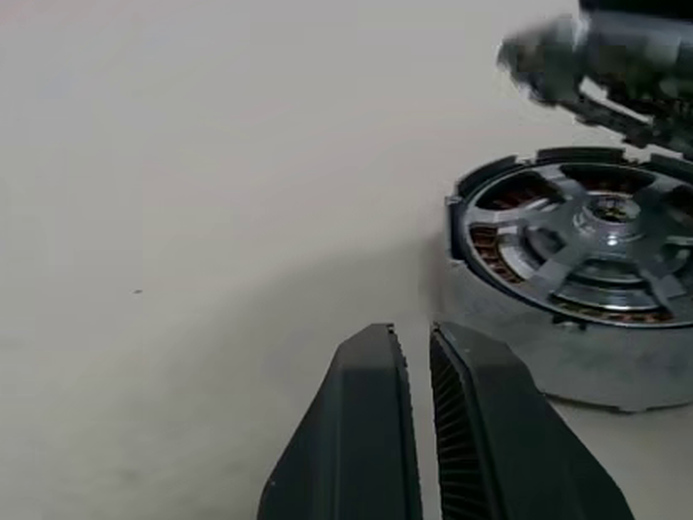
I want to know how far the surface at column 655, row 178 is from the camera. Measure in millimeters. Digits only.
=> 206
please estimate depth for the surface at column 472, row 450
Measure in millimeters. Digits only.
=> 68
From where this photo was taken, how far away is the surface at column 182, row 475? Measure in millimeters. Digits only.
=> 156
